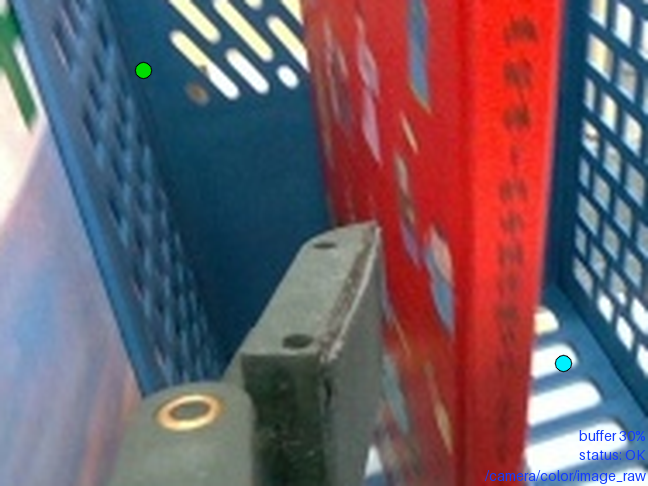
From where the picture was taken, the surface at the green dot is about 10.6in away.
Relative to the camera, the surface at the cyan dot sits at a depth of 12.8in.
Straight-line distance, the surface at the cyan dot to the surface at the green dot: 8.3in.
